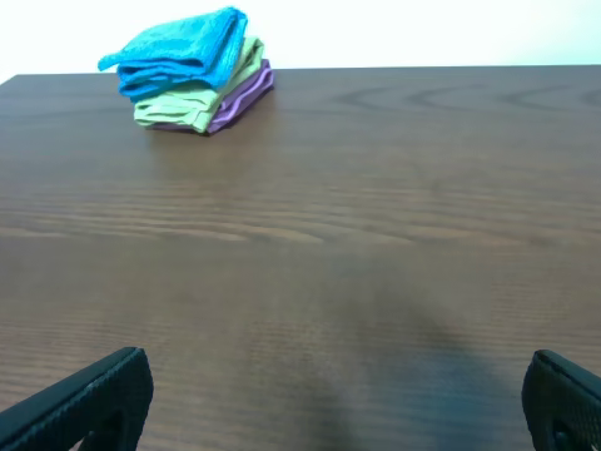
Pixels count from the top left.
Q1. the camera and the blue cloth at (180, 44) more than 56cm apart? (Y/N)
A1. N

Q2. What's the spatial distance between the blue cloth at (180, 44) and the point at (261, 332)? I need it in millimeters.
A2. Somewhere around 322mm.

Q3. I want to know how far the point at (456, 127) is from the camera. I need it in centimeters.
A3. It's roughly 43.6cm from the lens.

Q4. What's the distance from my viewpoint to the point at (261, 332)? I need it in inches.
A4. The camera is 10.6in from the point at (261, 332).

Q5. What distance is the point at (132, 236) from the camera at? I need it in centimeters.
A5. Close to 35.6cm.

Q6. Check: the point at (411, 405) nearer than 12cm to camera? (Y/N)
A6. N

